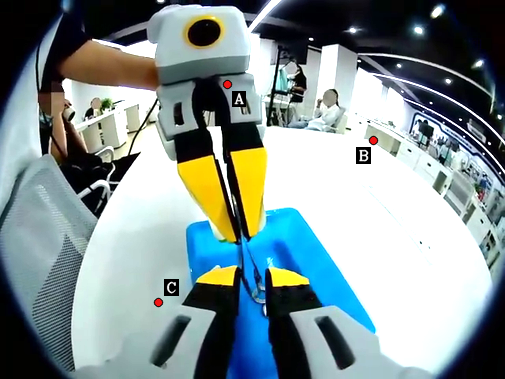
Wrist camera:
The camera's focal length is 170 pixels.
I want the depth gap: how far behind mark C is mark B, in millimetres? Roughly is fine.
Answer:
2171 mm
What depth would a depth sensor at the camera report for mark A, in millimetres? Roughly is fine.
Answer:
112 mm
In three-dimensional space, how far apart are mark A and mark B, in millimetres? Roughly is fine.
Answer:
3176 mm
